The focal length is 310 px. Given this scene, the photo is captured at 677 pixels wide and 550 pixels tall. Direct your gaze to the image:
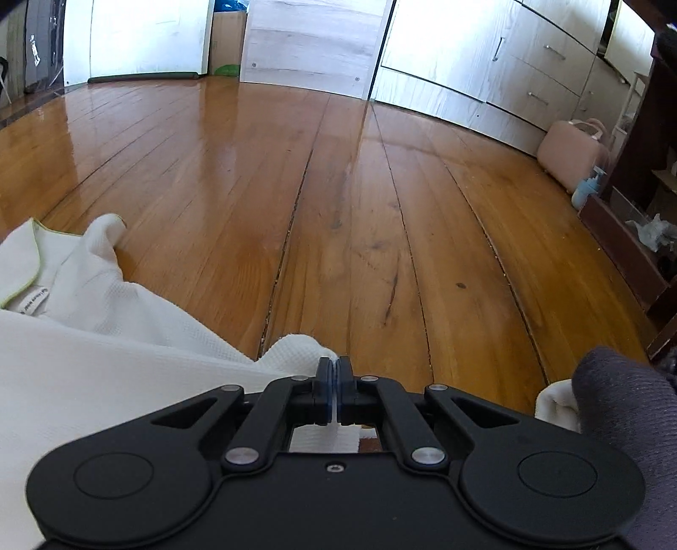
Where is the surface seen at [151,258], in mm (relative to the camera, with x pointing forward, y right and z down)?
(270, -174, -32)

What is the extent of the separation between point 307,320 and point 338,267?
0.245 ft

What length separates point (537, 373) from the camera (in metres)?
0.261

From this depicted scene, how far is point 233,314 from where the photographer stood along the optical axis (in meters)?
0.247

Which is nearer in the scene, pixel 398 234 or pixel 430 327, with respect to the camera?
pixel 430 327

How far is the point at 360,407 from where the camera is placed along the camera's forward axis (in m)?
0.091

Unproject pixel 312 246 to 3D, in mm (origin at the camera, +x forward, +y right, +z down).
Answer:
(323, -18, -45)

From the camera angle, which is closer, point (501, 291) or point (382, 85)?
point (501, 291)

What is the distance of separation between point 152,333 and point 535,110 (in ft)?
4.164

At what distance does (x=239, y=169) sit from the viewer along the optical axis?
1.368 ft

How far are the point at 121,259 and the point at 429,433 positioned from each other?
0.308m

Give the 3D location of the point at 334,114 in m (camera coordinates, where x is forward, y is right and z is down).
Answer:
(0.700, 0.010, -0.439)

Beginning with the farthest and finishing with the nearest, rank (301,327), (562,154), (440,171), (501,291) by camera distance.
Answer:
(562,154) > (440,171) > (501,291) > (301,327)

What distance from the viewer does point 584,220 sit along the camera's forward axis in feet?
2.066

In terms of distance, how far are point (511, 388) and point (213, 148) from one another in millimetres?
525

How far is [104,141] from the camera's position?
0.443m

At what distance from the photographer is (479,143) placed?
33.30 inches

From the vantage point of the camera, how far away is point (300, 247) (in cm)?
31.9

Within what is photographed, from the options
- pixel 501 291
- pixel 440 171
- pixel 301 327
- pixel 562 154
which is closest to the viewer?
pixel 301 327

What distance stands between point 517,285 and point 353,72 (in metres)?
0.874

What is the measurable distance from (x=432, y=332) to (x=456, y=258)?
0.435ft

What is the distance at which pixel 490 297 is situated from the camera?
1.067 ft
